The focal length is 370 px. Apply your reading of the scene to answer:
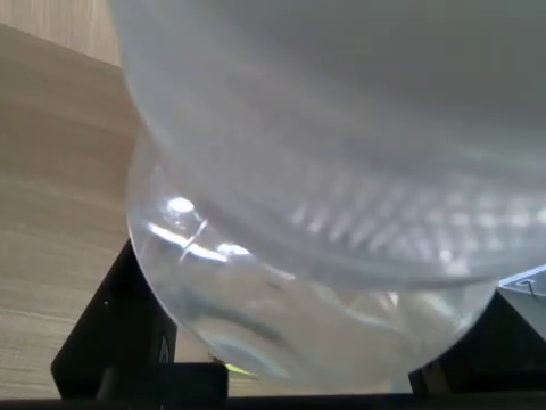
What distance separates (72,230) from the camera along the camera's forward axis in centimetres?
36.4

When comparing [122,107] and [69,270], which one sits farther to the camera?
[122,107]

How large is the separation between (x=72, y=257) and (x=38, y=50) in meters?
0.302

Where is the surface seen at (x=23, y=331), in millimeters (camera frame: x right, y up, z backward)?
(-212, -108, -299)

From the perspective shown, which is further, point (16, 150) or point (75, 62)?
point (75, 62)

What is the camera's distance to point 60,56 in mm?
479

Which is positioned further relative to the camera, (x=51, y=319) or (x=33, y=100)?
(x=33, y=100)

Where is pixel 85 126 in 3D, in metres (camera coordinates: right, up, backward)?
(-0.232, 0.097, -0.442)

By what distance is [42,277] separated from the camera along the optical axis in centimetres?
32.8

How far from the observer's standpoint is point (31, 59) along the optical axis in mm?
452

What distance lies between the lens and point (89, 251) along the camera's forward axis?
0.363 metres

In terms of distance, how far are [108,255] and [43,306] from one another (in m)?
0.076

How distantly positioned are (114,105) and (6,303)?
0.936 feet

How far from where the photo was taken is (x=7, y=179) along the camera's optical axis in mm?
358

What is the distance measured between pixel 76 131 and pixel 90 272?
0.185m

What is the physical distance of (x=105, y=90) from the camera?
48.7cm

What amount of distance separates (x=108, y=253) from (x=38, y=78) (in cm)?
25.7

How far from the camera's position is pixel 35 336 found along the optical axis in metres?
0.301

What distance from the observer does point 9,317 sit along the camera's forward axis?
29.8 centimetres

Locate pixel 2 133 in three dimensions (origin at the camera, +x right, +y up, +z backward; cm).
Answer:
(-29.6, 7.8, -38.1)

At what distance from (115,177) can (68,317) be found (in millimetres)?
169
